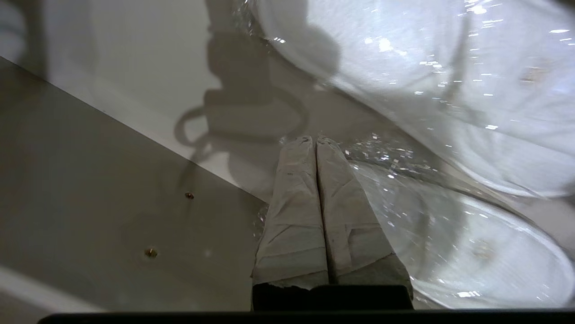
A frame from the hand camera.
depth of the spot at column 160, row 215: 195 mm
Euclidean the spot at column 158, row 302–the spot at column 41, row 54: 208 mm
estimated depth of the spot at column 554, row 62: 190 mm
the spot at column 520, row 141 distance to camera: 218 mm
the spot at column 34, row 101 vs the spot at column 158, row 302 farther: the spot at column 34, row 101
estimated 3D distance, the spot at column 520, row 141 to the spot at column 177, row 121: 268 mm
sensor-to-spot at column 41, row 54 distance: 218 mm
distance between the spot at column 160, row 215 and the spot at column 554, row 62: 284 mm
